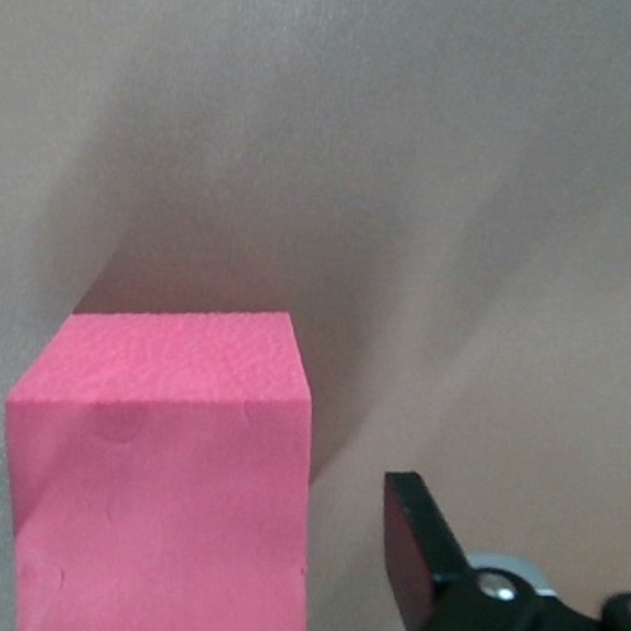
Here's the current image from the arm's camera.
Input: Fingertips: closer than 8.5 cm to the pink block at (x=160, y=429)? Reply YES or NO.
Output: YES
